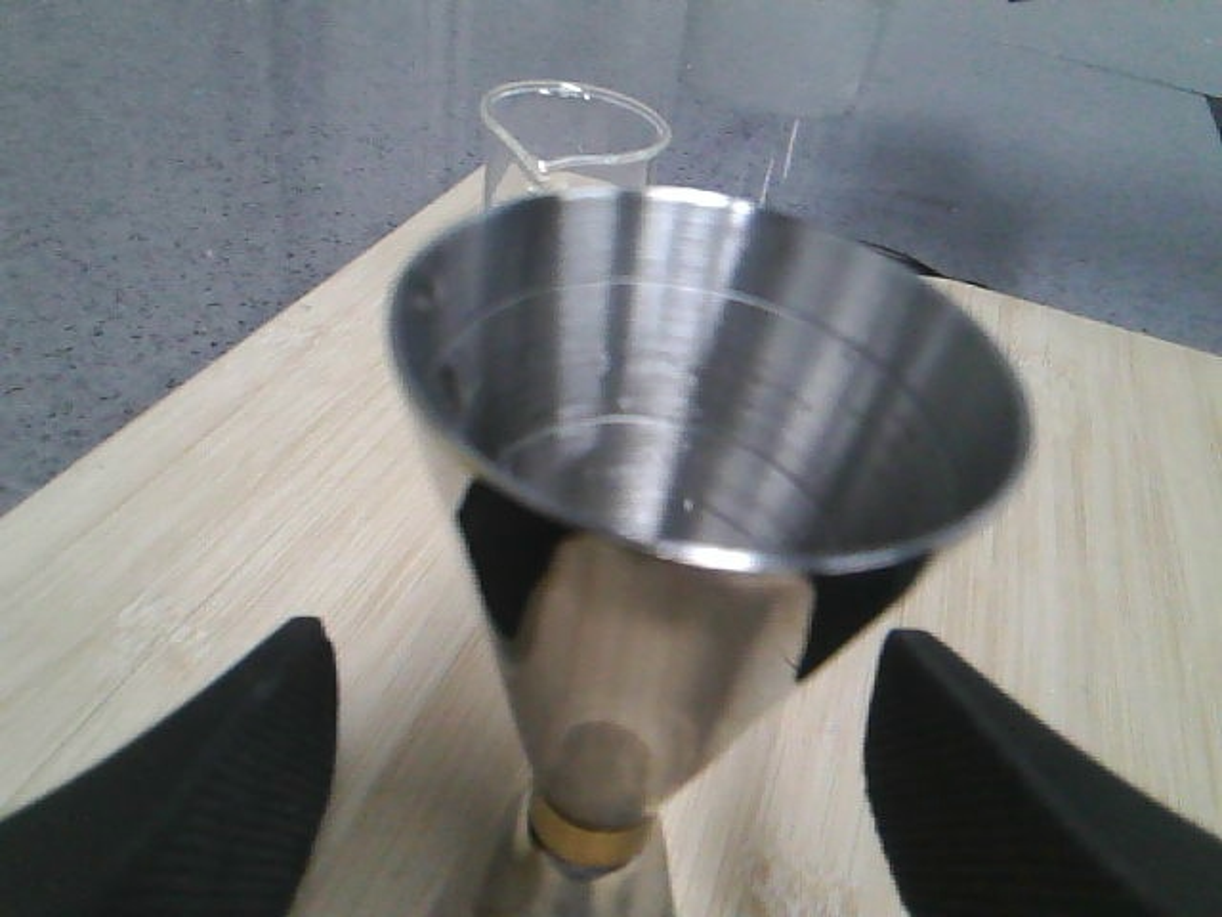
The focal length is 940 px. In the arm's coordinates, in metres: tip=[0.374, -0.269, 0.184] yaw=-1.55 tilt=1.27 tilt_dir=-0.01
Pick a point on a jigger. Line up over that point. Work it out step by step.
Jigger: pixel (718, 421)
Going straight down, the gripper lands at: (609, 688)
Offset right in the image ≈ 0.006 m
Offset up in the image ≈ 0.002 m
Image right, in the arm's axes = (cos(yaw), sin(yaw)) = (cos(-1.55), sin(-1.55)) = (0.021, -1.000)
Image up, in the arm's axes = (-sin(yaw), cos(yaw)) = (1.000, 0.021)
Move = offset right × image right + offset up × image up = 0.006 × (0.021, -1.000) + 0.002 × (1.000, 0.021) = (0.002, -0.006) m
Goal = tip + move = (0.374, -0.269) + (0.002, -0.006) = (0.376, -0.275) m
Distance to move = √(0.002² + (-0.006)²) = 0.006 m
Lined up already (within 0.02 m)? 0.006 < 0.02, so yes
